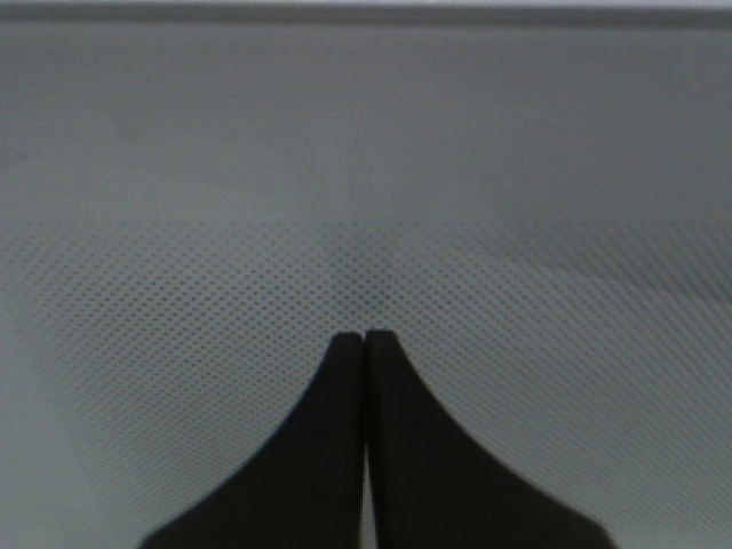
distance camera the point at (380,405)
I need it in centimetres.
approx. 8.9 cm
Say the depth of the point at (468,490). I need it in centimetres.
approx. 6.6 cm
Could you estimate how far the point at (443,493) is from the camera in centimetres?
approx. 6.5 cm
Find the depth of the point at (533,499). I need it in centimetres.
approx. 6.4 cm
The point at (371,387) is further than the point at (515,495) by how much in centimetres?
approx. 3.2 cm
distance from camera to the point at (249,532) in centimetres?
approx. 5.8 cm
